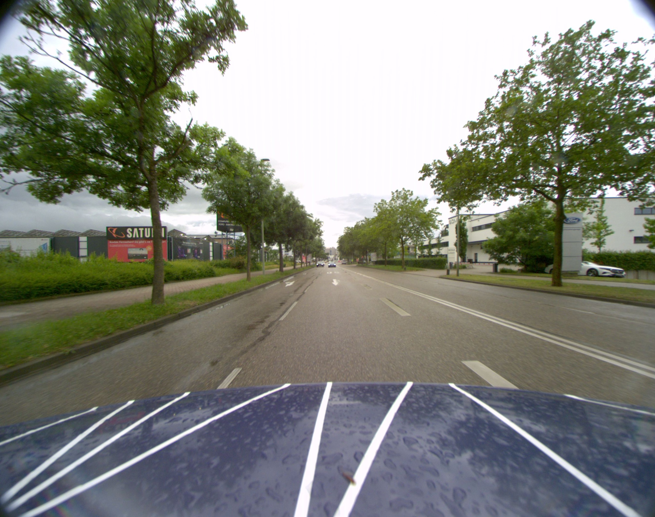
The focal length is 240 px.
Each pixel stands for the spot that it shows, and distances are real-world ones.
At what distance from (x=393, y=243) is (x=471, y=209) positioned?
1416 inches

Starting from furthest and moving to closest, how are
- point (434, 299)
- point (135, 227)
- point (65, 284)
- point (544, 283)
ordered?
point (135, 227) → point (544, 283) → point (65, 284) → point (434, 299)

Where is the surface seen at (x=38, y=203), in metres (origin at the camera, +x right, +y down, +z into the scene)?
(-9.61, -1.82, 8.06)

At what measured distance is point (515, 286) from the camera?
1364 cm

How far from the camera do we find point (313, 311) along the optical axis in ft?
26.2

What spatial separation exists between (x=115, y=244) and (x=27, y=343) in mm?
34717

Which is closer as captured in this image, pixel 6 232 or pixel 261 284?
pixel 261 284

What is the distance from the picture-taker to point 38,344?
176 inches

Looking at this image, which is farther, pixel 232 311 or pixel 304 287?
pixel 304 287

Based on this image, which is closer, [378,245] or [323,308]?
[323,308]

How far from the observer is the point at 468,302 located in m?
8.68

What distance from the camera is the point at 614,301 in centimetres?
880

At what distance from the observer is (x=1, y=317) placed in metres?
7.10

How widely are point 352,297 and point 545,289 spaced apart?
1018cm

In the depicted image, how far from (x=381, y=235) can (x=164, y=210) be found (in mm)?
34474

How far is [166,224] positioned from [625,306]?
40.6 m

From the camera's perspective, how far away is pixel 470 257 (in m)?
50.4

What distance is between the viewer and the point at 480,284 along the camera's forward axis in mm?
16263

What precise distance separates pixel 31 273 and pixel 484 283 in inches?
941

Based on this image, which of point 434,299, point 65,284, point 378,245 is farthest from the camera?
point 378,245

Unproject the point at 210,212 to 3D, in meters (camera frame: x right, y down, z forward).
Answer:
(-7.39, -2.91, 15.19)

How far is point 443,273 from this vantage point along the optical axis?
85.2ft

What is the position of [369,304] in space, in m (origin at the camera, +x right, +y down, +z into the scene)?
(1.55, 1.71, 8.70)
